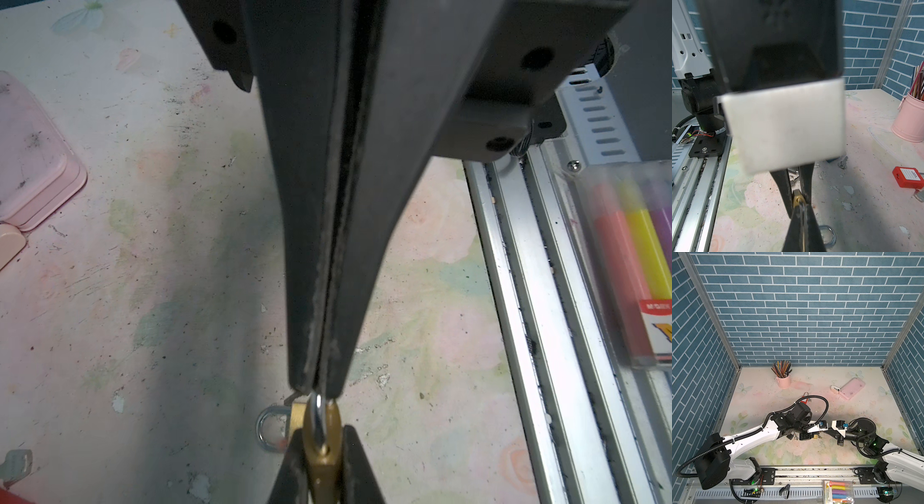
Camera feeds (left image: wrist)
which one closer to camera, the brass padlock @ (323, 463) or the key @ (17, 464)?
brass padlock
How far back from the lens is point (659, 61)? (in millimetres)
292
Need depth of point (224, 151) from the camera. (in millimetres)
298
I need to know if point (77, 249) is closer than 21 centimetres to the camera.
no
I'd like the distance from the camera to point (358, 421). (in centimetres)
19.7
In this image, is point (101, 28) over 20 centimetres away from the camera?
yes
